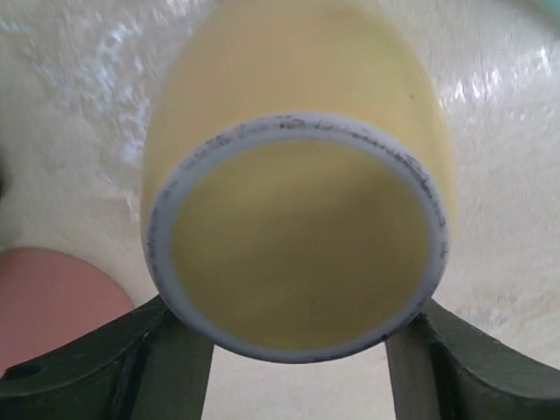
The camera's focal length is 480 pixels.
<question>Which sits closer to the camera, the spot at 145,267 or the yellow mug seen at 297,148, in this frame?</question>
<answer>The yellow mug seen at 297,148</answer>
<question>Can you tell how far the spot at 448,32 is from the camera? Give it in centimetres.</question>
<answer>~16.3 cm</answer>
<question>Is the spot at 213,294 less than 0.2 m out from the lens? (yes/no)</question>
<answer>Yes</answer>
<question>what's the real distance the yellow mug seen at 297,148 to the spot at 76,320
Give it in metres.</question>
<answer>~0.164 m</answer>
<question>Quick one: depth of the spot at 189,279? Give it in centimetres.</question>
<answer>~9.0 cm</answer>
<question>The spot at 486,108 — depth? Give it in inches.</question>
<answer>~7.0 in</answer>
